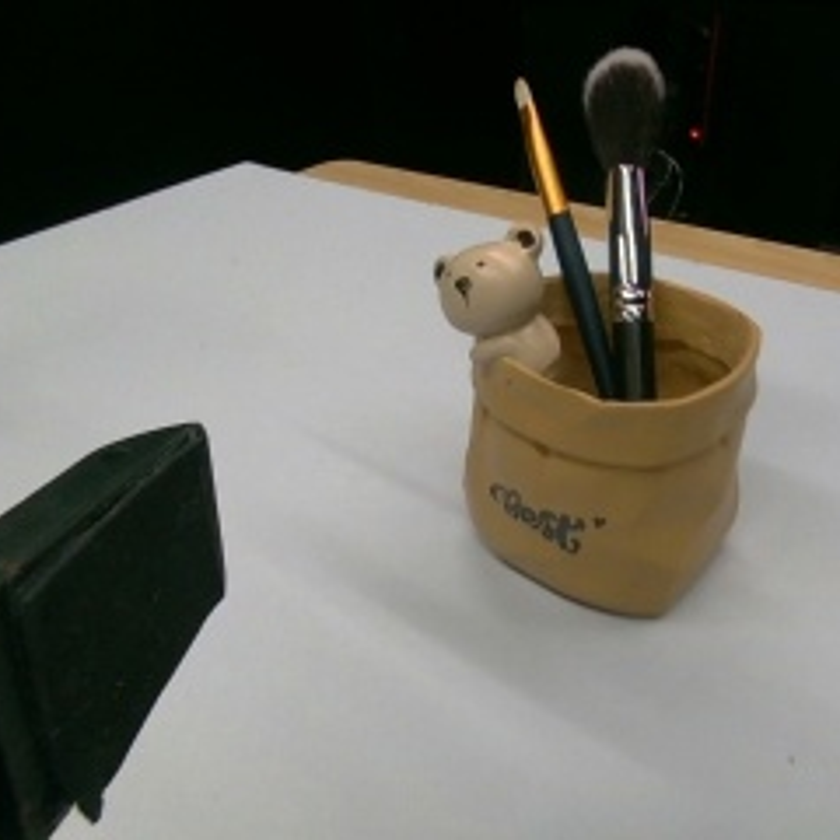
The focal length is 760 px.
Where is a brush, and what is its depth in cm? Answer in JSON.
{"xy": [621, 82], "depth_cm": 22.3}
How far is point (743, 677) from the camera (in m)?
0.20
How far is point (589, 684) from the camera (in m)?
0.21
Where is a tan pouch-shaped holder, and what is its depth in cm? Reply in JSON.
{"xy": [600, 481], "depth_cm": 19.4}
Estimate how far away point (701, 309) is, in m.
0.22
